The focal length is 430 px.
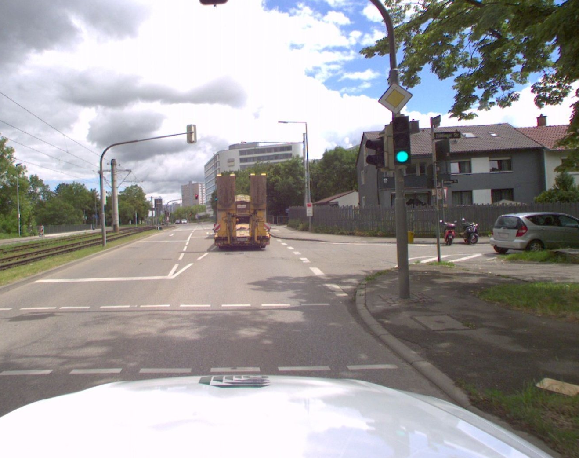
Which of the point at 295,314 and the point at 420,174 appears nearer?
the point at 295,314

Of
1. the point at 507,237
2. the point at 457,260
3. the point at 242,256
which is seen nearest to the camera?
the point at 457,260

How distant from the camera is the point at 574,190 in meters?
33.7

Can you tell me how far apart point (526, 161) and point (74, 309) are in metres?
39.4

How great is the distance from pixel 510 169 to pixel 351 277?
33055 millimetres

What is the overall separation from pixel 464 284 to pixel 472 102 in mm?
5292

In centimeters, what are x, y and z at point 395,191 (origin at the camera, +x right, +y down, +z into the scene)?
(840, -313, 3671)

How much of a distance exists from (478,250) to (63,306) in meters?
16.8

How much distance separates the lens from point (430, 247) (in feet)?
70.3

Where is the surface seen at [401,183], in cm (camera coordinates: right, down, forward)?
(888, -375, 3672)

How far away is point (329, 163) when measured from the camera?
55.7 meters

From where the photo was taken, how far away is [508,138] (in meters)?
39.6

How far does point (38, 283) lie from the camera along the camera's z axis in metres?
9.55

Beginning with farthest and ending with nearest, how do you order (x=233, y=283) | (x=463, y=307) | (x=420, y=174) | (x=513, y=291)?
(x=420, y=174)
(x=233, y=283)
(x=513, y=291)
(x=463, y=307)

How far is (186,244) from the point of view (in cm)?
2444

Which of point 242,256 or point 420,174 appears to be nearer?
point 242,256

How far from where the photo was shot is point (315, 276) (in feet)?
35.9

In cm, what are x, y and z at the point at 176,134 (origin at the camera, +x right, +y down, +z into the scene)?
(-615, -497, 2207)

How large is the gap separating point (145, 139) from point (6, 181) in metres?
36.6

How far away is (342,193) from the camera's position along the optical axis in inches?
2008

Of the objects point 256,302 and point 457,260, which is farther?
point 457,260

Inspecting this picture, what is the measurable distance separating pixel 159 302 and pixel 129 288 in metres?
1.62

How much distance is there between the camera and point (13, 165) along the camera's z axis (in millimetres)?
51332
